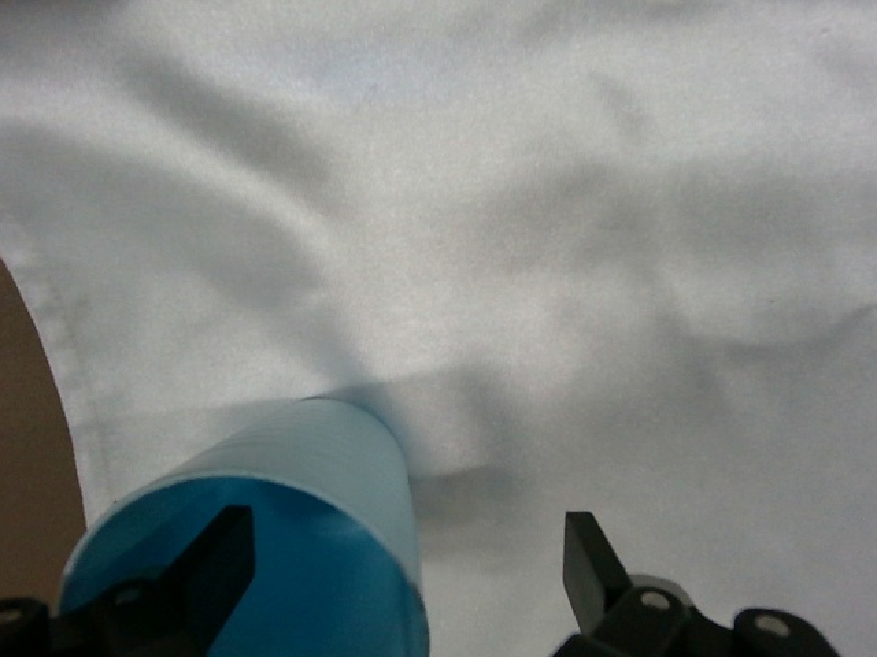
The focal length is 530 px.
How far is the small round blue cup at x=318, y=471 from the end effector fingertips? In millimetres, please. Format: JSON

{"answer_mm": 55}

